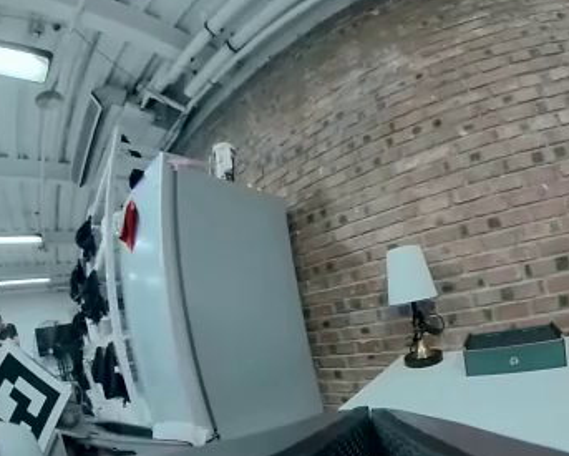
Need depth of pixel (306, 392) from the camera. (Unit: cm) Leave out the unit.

92.9

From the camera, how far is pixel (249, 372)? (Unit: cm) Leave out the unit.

79.9

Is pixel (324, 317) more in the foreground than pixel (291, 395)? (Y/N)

N

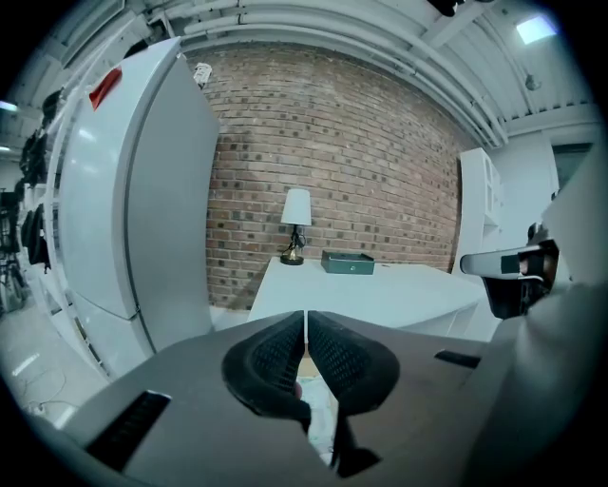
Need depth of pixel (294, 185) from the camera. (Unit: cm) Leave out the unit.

85.0

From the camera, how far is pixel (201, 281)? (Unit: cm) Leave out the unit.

71.0

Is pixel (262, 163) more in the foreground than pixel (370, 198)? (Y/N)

Y

